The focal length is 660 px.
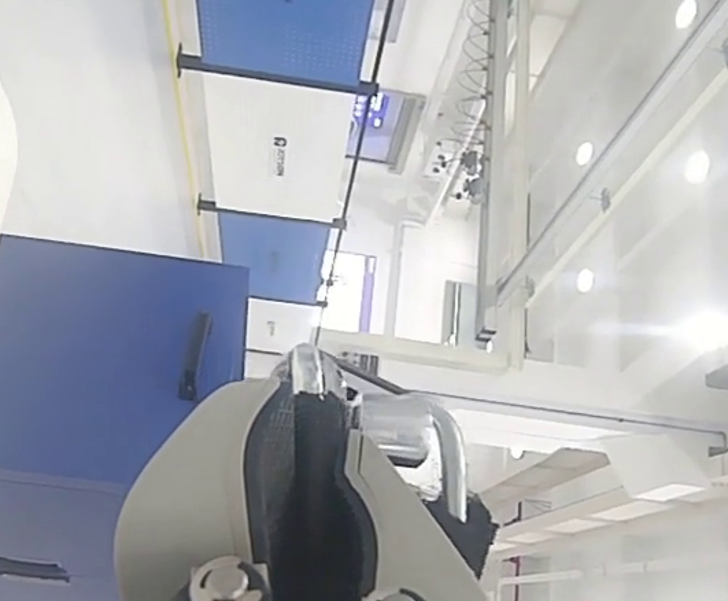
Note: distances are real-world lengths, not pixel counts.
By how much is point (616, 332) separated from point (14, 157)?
6.09 m

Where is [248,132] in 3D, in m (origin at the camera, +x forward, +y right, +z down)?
(4.197, -0.698, -0.993)

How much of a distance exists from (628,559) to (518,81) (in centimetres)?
463.8

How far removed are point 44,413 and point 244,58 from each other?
3.29 metres

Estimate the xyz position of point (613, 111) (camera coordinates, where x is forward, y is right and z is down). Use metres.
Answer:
(5.902, 2.042, -1.514)

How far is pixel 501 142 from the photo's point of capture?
6.77 metres

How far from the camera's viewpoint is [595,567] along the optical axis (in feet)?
21.01

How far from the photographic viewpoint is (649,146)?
5.36m

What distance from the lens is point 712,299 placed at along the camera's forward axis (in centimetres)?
521.6

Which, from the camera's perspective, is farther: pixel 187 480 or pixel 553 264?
pixel 553 264

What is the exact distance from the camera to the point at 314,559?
0.11 meters

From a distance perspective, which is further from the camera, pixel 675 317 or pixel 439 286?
pixel 439 286

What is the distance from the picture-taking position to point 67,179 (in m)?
2.47

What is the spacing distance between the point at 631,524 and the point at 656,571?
596mm

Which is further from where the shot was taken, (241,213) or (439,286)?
(439,286)

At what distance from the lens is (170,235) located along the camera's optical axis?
4201 millimetres

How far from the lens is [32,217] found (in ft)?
7.17
